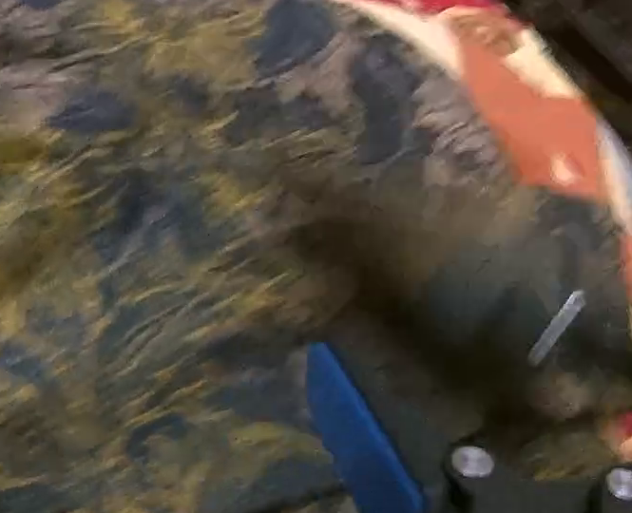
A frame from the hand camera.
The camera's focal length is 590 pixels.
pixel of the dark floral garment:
(103, 202)
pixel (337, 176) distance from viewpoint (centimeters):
26.5
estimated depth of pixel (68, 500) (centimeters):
13.5
